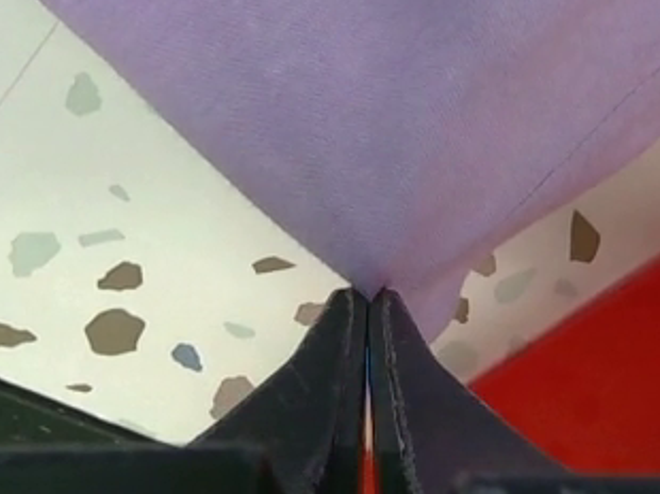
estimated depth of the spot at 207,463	1.4 in
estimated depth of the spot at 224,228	7.8 in
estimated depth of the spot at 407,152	6.7 in
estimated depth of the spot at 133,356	9.0 in
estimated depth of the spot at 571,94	6.6 in
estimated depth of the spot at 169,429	9.9 in
